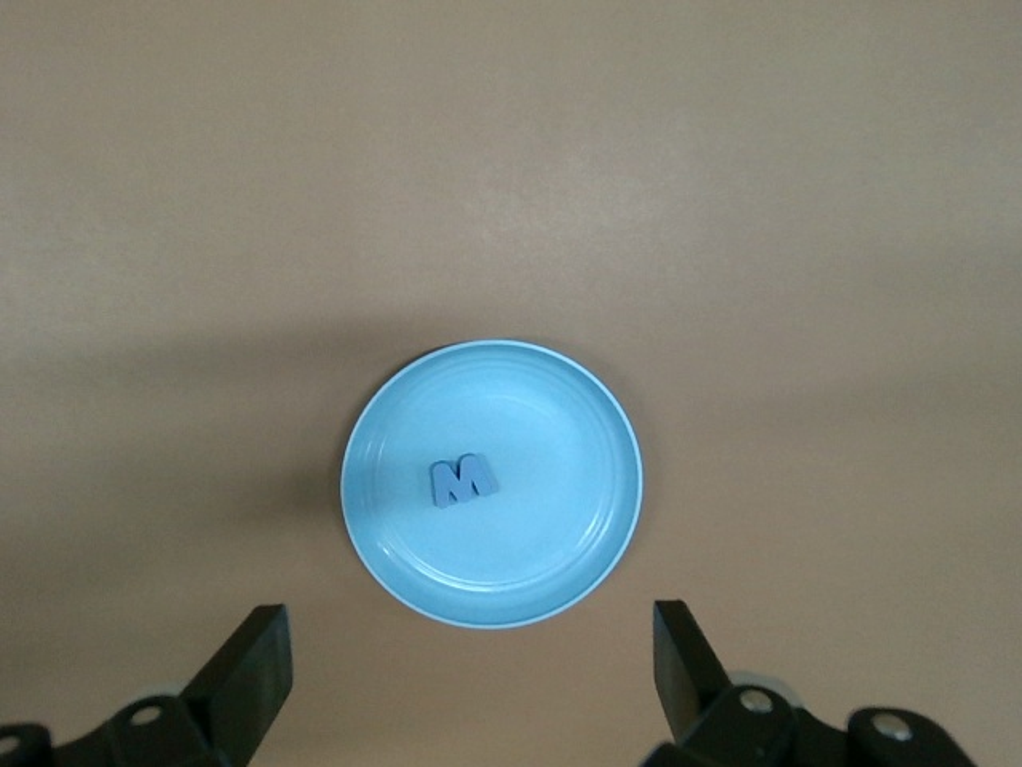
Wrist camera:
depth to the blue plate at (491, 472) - 42.1 centimeters
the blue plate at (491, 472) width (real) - 19.7 centimeters
